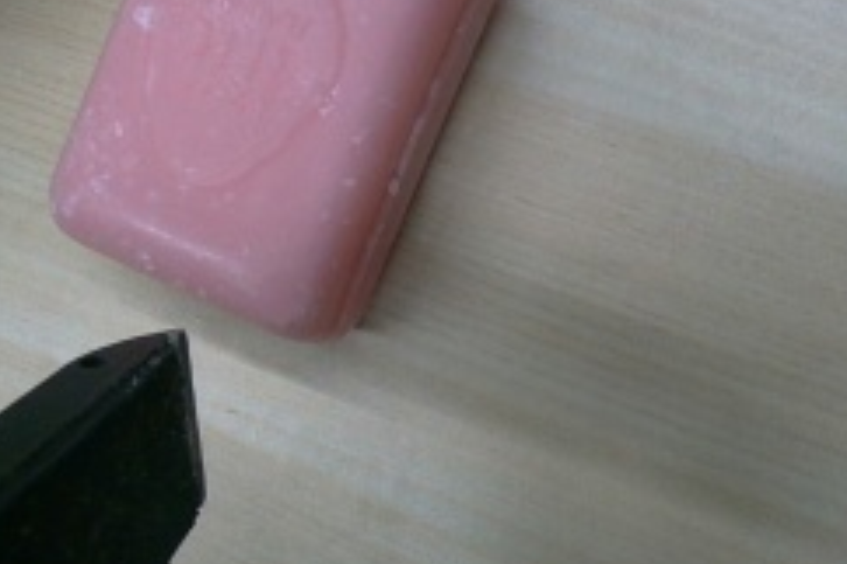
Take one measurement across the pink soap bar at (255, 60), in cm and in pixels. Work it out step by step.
Physical size ≈ 5.5 cm
Edges: (125, 6), (435, 135)
Apparent size = √((435 − 125)² + (135 − 6)²) = 336 px
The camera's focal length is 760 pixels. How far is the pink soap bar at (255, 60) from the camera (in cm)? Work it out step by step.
Depth = focal length × physical size ÷ apparent size = 760 × 5.5 ÷ 336 = 12.4 cm
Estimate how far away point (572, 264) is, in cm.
14.0
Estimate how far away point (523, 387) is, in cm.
14.1
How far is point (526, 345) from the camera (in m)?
0.141
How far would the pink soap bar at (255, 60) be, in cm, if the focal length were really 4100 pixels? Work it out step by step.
Depth = focal length × physical size ÷ apparent size = 4100 × 5.5 ÷ 336 = 67.1 cm
